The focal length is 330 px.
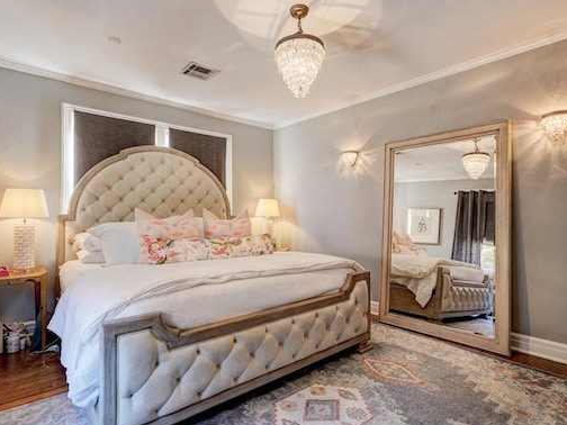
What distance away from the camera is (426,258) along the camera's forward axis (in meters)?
3.28

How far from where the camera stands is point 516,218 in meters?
2.76

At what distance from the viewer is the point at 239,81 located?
3.43m

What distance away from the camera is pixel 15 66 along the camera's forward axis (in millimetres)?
2999

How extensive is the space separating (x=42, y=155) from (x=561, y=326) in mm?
4719

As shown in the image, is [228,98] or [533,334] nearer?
[533,334]

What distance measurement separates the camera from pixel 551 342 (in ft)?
8.46

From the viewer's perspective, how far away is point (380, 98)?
3.73 meters

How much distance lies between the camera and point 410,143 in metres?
3.41

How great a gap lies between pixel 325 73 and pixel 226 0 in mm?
1336

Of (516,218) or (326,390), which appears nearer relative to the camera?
(326,390)

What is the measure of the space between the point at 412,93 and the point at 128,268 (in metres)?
3.14

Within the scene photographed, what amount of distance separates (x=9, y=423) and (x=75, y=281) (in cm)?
82

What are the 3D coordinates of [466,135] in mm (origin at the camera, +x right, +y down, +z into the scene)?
(1668, -704, 3008)

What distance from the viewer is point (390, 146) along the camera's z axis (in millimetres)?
3578

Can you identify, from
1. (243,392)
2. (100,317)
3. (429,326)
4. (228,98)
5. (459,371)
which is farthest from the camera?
(228,98)

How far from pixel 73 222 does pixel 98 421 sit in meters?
2.27

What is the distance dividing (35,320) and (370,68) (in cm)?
393

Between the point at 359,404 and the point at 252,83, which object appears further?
the point at 252,83

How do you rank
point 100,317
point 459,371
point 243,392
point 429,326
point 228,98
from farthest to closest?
point 228,98 > point 429,326 > point 459,371 > point 243,392 > point 100,317

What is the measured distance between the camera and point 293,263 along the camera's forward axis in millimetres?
2441

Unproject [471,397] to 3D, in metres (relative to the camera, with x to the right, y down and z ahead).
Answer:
(1.17, 1.15, 2.04)

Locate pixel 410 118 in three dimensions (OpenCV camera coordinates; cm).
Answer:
(133, -99, 346)
